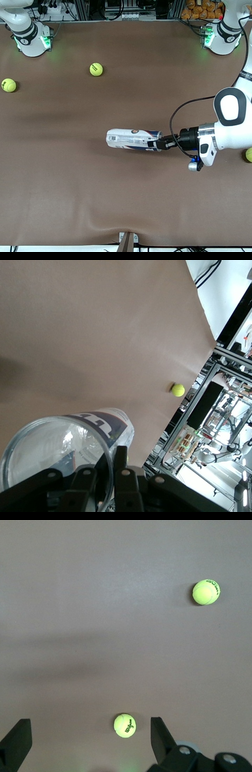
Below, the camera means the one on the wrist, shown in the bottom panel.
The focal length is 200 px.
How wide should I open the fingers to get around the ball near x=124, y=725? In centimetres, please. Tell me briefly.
From the image, the width of the ball near x=124, y=725 is estimated at 6.7 centimetres.
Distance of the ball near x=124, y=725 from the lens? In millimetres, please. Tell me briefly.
The distance from the camera to the ball near x=124, y=725 is 604 millimetres.
